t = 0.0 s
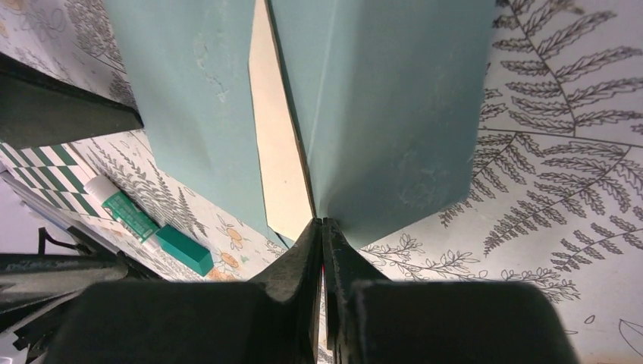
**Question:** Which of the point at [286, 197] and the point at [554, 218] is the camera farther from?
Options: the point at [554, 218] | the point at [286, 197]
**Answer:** the point at [286, 197]

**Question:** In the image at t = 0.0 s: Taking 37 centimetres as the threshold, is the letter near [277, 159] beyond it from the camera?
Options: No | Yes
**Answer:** No

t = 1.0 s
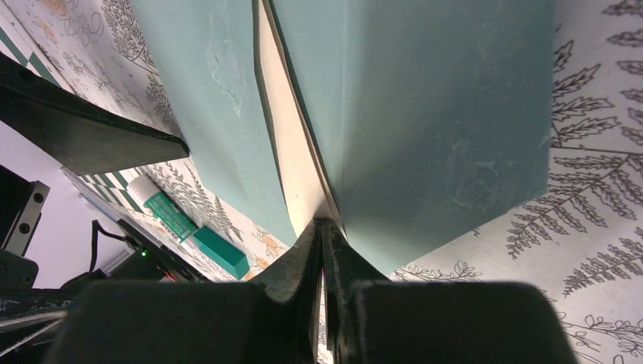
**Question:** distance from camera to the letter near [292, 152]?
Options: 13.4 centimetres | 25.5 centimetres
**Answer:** 13.4 centimetres

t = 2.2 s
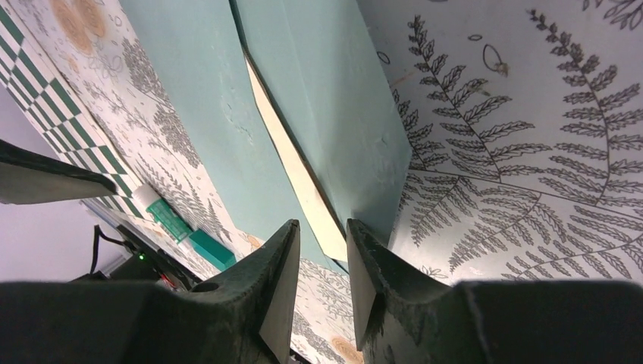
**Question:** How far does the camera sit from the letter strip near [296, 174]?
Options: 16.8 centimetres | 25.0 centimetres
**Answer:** 16.8 centimetres

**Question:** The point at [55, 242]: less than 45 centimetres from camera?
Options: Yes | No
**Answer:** No

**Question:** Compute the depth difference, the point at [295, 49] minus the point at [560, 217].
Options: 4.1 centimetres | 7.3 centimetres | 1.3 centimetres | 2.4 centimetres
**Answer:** 2.4 centimetres

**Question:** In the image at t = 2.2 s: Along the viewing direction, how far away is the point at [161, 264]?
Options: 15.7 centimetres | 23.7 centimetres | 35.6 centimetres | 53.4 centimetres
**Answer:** 53.4 centimetres

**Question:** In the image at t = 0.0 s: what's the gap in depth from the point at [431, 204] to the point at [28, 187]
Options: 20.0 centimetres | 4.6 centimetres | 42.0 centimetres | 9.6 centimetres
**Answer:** 42.0 centimetres

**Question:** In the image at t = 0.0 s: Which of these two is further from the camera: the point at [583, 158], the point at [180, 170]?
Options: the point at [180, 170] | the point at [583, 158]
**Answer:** the point at [180, 170]

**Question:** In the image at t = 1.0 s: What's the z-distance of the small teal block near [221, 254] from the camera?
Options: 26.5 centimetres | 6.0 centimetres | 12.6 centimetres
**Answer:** 26.5 centimetres

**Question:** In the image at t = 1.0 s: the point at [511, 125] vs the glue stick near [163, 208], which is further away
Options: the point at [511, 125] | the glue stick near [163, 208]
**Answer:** the glue stick near [163, 208]

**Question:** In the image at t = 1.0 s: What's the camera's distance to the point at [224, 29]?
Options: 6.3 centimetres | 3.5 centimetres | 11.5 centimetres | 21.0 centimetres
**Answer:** 11.5 centimetres

